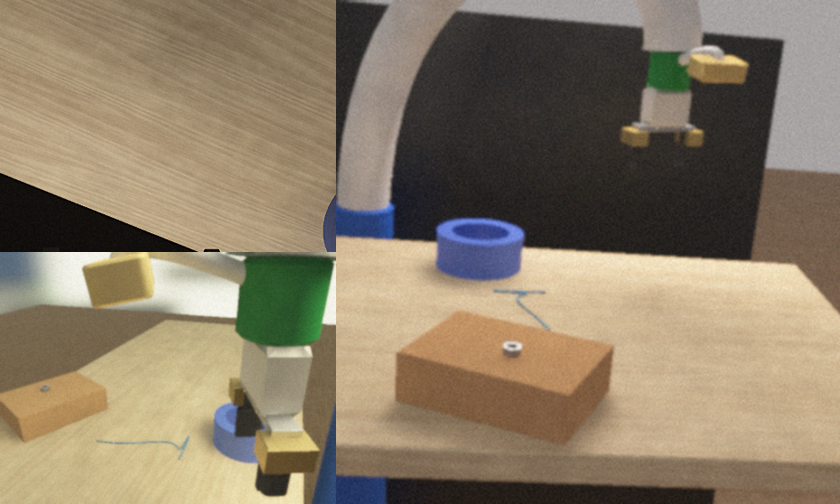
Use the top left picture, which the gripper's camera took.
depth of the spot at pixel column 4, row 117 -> About 27.0 centimetres.
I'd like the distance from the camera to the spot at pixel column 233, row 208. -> About 31.2 centimetres.
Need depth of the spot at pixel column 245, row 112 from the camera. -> About 29.1 centimetres.
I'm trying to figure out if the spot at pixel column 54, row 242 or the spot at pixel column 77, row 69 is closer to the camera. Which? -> The spot at pixel column 77, row 69.
